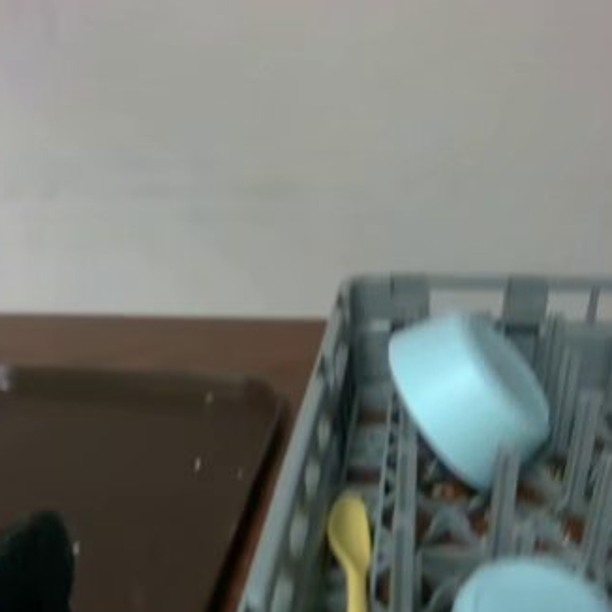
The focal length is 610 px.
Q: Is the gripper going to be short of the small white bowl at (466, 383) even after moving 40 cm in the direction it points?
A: No
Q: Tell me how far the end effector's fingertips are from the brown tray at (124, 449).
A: 41.3 cm
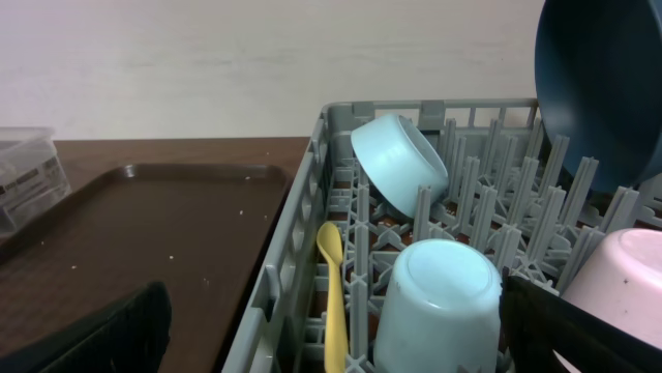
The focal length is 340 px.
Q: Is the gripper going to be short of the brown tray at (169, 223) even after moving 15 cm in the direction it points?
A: Yes
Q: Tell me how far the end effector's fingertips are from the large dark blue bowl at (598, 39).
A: 39.2 cm
